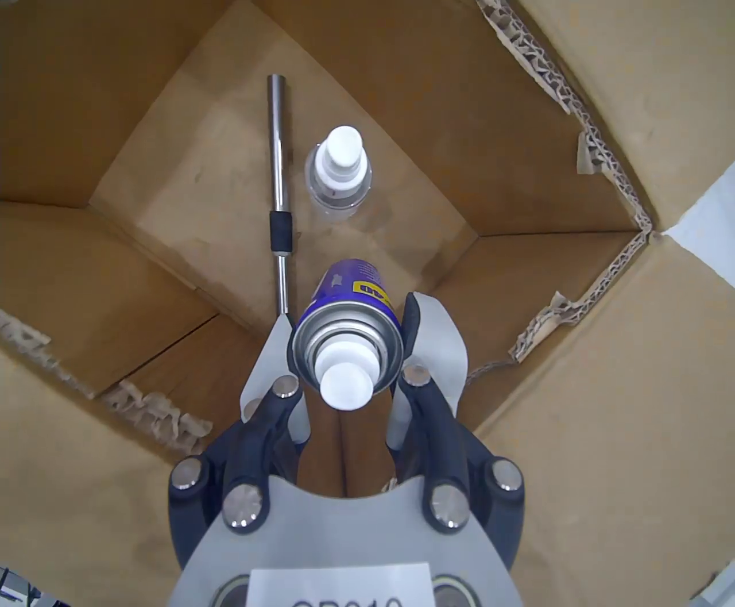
The distance separating the purple spray can @ (344, 344) and pixel (281, 246) is roughly 17.6 cm.
The image puts pixel (155, 392) at a depth of 14.4 cm.
In the real scene, pixel (155, 392) and pixel (217, 354) are separated by 6.8 cm, point to point.
Seen from the camera, of pixel (182, 386) and pixel (265, 325) the further one is pixel (265, 325).
